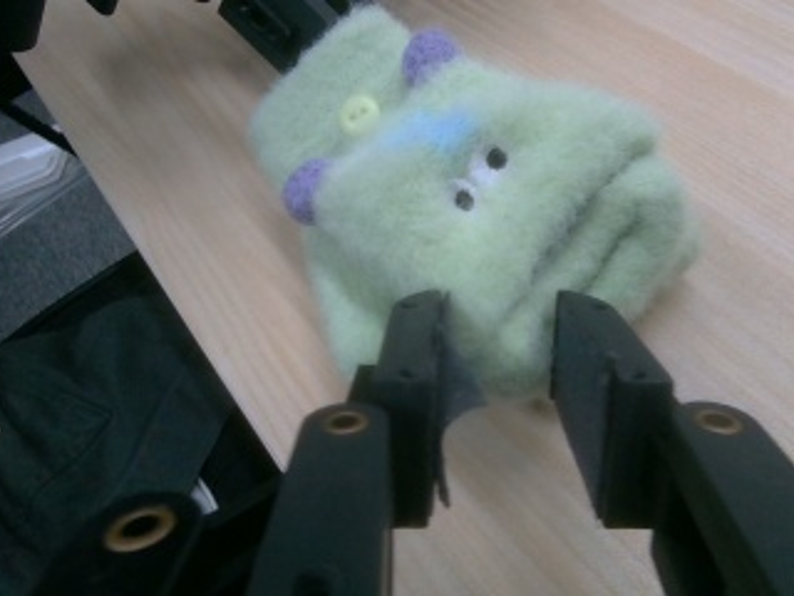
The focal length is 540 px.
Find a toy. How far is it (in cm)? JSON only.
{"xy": [477, 182], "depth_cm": 9.4}
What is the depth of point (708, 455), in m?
0.061
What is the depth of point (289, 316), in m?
0.166
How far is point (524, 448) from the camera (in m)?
0.136
